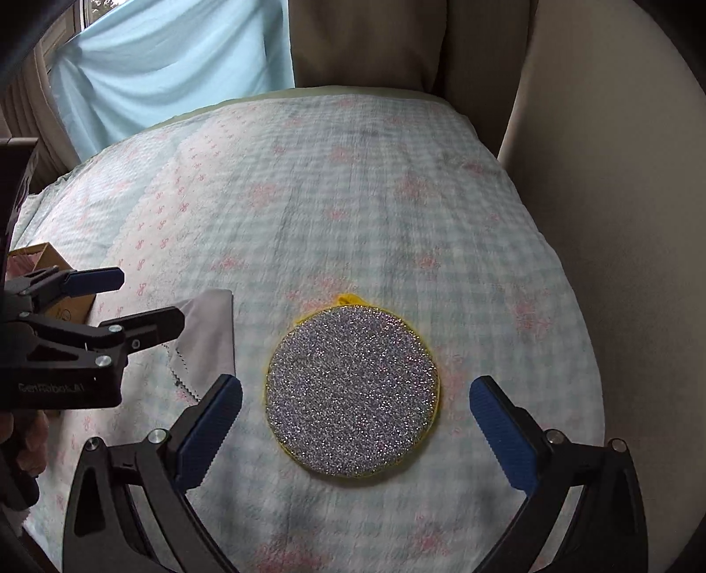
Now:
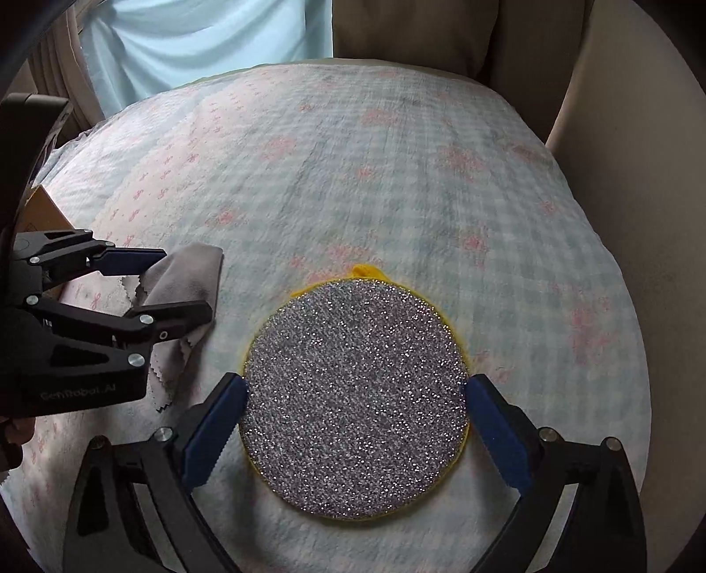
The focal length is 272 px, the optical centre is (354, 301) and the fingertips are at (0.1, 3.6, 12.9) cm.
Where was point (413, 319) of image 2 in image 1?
[385, 330]
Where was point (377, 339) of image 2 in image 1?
[361, 347]
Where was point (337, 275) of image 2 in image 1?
[325, 303]
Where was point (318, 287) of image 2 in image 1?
[315, 315]
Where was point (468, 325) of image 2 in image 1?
[427, 326]
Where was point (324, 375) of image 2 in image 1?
[328, 376]
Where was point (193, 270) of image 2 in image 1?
[211, 310]
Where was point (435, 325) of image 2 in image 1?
[402, 331]
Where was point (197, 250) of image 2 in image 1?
[212, 294]
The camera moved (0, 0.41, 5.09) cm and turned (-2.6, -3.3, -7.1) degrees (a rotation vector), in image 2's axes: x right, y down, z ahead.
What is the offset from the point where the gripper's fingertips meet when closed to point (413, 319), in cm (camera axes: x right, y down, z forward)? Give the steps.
Match in image 1: (385, 330)
Lens distortion: too large to triangulate
Depth by eye ~ 11.5 cm
Right of the camera = (x - centre x) * depth / focal length = (413 - 354) * 11.5 / 272 = 2.5 cm
Down from the camera = (y - centre y) * depth / focal length = (319 - 301) * 11.5 / 272 = 0.8 cm
From the fingertips = (right, down, depth) - fingertips = (2.5, 0.8, 11.5) - (0.1, 3.6, 12.9) = (2.4, -2.8, -1.4) cm
Between the fingers? no
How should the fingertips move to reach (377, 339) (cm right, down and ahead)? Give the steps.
Match in image 1: (361, 347)
Lens distortion: small
With the camera's turn undone = (361, 347) rotated by (2.6, 3.3, 7.1) degrees = (372, 336)
Parallax in x = 372 - 377 = -5 px, too small to triangulate
Depth by eye ~ 11.1 cm
Right of the camera = (x - centre x) * depth / focal length = (377 - 354) * 11.1 / 272 = 0.9 cm
Down from the camera = (y - centre y) * depth / focal length = (339 - 301) * 11.1 / 272 = 1.6 cm
From the fingertips = (right, down, depth) - fingertips = (0.9, 1.6, 11.1) - (0.1, 3.6, 12.9) = (0.8, -2.0, -1.8) cm
Between the fingers? no
